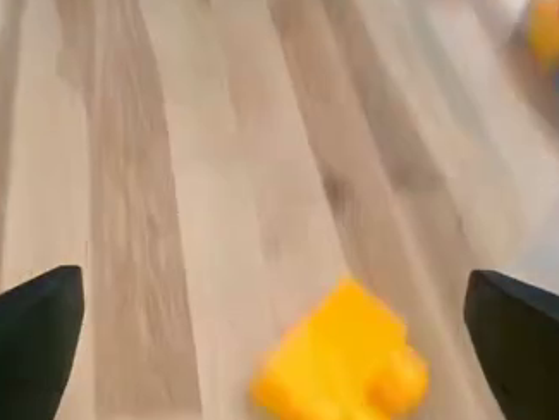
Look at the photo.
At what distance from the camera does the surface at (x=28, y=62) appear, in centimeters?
around 34.2 cm
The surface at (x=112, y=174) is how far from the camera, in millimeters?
around 308 mm
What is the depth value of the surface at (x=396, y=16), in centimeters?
around 45.2 cm
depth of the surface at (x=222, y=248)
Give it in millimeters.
around 298 mm
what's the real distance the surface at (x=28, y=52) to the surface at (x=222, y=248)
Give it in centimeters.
around 18.7 cm
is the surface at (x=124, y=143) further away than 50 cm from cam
nope
